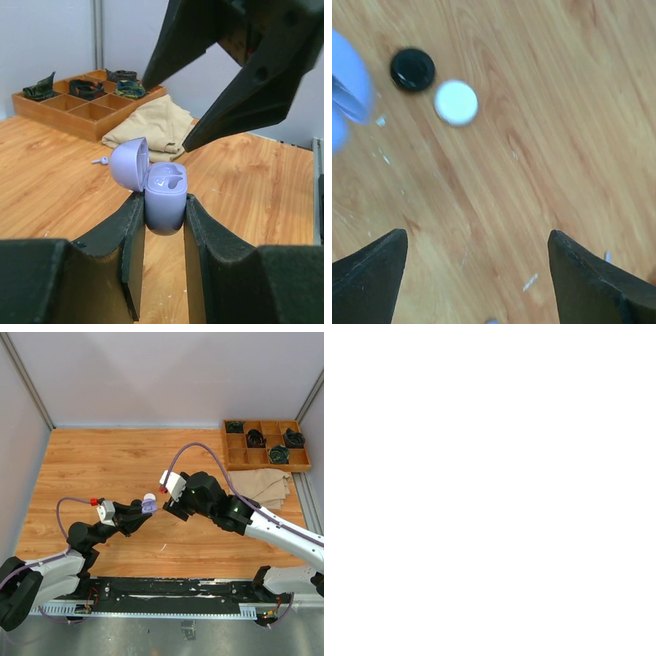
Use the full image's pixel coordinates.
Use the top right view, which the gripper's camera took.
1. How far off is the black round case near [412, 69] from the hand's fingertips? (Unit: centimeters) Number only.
26
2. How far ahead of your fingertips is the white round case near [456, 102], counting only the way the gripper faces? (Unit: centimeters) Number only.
23
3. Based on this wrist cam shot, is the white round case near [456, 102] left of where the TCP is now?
yes
